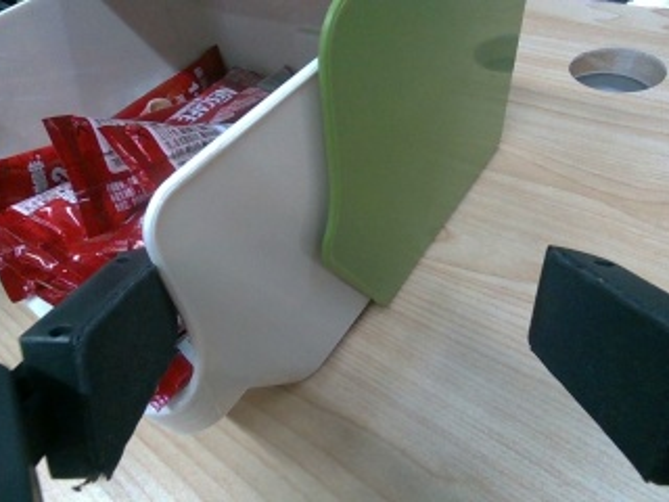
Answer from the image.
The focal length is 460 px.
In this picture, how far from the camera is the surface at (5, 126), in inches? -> Maybe 6.4 inches.
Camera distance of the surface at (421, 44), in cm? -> Roughly 12.8 centimetres.
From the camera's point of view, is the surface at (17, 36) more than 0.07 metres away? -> Yep.
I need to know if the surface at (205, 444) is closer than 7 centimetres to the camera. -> Nope.
